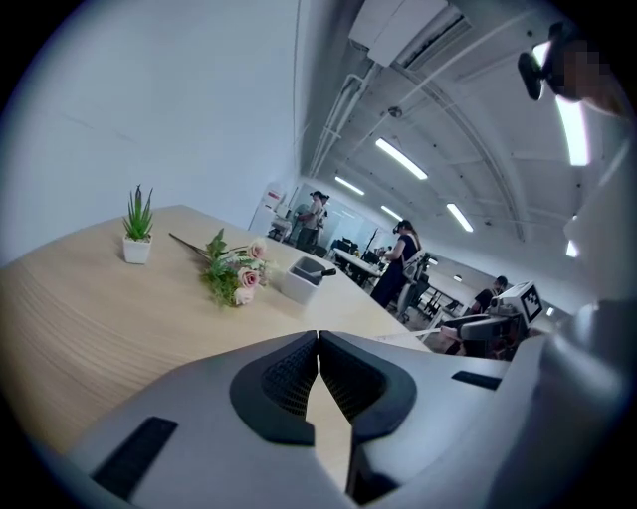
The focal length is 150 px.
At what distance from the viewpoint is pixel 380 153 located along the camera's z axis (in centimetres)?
346.7

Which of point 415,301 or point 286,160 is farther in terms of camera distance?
point 415,301

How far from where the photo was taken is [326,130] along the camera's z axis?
2488 mm

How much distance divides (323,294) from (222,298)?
1.051ft

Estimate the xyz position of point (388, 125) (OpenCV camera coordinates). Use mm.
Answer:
(1539, -2826, 2445)

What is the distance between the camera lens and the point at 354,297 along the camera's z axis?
0.602m

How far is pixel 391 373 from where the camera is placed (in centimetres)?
4.7

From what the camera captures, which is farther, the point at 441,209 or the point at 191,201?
the point at 441,209

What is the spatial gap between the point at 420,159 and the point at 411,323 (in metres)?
3.943

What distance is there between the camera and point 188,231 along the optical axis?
1.346 ft

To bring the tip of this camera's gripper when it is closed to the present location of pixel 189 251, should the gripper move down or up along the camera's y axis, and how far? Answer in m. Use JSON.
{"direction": "up", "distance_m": 0.068}

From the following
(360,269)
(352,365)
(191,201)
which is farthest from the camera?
(360,269)

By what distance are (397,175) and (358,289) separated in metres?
4.727

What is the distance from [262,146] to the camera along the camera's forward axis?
4.326ft

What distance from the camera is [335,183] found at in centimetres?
476.9

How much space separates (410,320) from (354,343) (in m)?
4.094

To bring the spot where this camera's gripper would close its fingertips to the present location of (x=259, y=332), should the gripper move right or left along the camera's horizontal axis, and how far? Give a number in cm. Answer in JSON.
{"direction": "left", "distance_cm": 10.2}

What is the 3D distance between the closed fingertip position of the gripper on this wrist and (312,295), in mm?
254

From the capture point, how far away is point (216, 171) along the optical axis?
83.7cm

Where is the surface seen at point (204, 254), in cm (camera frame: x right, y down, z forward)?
(-28.5, -0.4, 33.0)

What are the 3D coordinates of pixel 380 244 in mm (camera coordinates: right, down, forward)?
(2072, -411, 4674)

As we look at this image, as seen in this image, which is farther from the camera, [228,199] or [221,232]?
[228,199]

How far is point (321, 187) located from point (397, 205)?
9.243 feet

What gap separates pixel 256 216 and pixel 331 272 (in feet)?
7.705

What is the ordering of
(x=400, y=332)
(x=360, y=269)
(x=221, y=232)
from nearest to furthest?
(x=221, y=232) → (x=400, y=332) → (x=360, y=269)

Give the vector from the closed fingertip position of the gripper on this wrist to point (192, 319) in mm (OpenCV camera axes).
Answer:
(-187, 37, 60)

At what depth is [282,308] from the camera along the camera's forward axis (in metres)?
0.311
